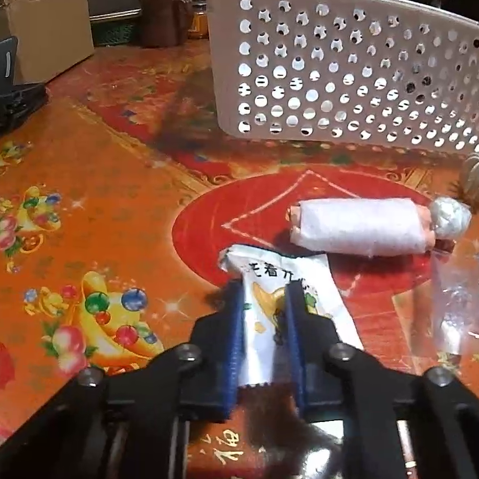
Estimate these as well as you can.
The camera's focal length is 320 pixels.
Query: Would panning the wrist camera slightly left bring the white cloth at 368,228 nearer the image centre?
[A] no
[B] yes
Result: [A]
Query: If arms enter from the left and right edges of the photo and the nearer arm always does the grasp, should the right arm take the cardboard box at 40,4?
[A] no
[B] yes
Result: [A]
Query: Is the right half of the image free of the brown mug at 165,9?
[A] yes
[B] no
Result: [A]
